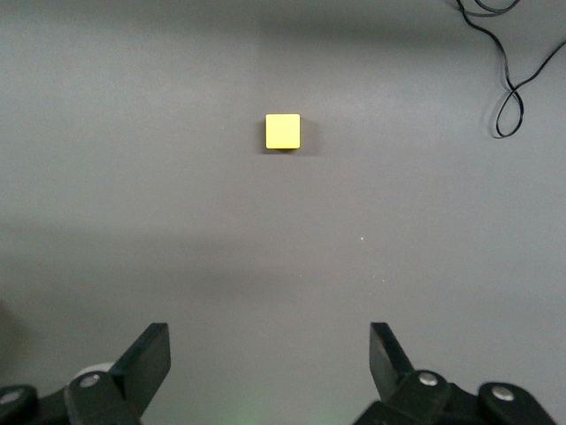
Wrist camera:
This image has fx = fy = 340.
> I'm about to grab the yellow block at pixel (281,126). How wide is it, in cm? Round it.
5 cm
